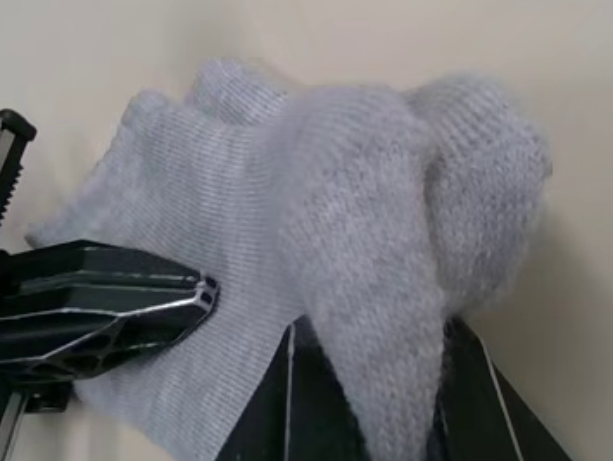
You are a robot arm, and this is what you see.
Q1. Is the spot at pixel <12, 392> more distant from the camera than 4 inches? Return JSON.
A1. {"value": true}

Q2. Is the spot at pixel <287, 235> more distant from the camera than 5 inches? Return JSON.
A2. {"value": false}

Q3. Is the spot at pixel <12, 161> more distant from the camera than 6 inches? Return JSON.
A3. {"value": true}

